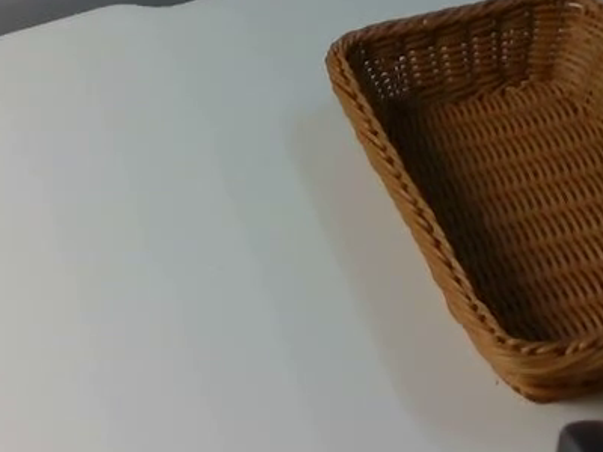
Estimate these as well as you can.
Of the spot at pixel (428, 151) and the spot at pixel (558, 383), the shallower in depth is the spot at pixel (558, 383).
Ranking the basket at (541, 174) and the spot at pixel (243, 440) by depth, the farther comes out as the basket at (541, 174).
For the spot at pixel (71, 149) versus the spot at pixel (214, 11), the deeper object is the spot at pixel (214, 11).
